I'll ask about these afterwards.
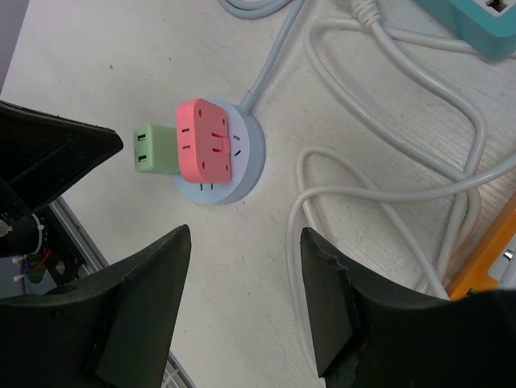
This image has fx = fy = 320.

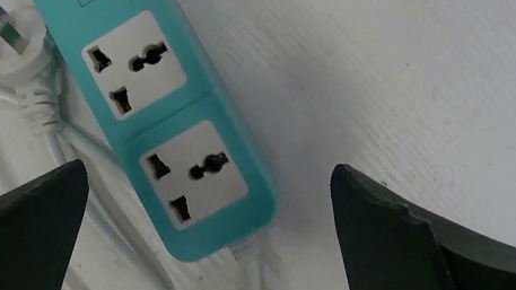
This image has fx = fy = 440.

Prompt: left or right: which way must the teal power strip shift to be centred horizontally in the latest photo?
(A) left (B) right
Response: B

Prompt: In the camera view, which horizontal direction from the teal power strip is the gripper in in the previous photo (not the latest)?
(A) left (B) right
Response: A

